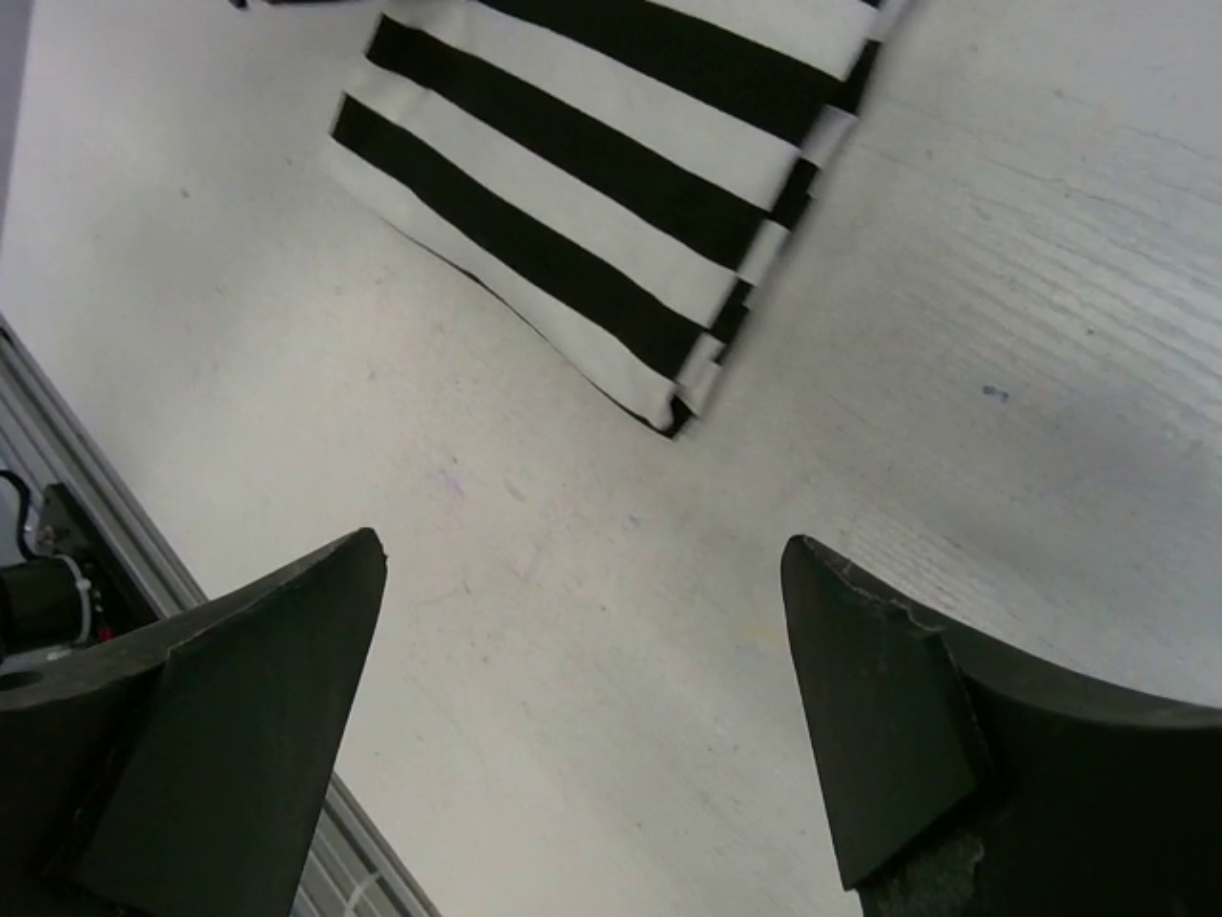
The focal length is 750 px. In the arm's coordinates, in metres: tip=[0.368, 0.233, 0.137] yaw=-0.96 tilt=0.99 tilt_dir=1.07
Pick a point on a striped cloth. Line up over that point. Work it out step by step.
Striped cloth: pixel (613, 161)
Where the gripper would land: (794, 509)
Gap right in the image ~ -0.067 m
Gap up in the image ~ 0.125 m
Image right, in the arm's axes = (cos(yaw), sin(yaw)) = (cos(-0.96), sin(-0.96)) = (0.574, -0.819)
Image up, in the arm's axes = (-sin(yaw), cos(yaw)) = (0.819, 0.574)
Move = gap right * image right + gap up * image up = -0.067 * (0.574, -0.819) + 0.125 * (0.819, 0.574) = (0.064, 0.127) m
New position = tip + move = (0.368, 0.233) + (0.064, 0.127) = (0.432, 0.360) m
Length of the move = sqrt(0.064**2 + 0.127**2) = 0.142 m
Lined up to begin with (within 0.02 m)? 0.142 >= 0.02, so no
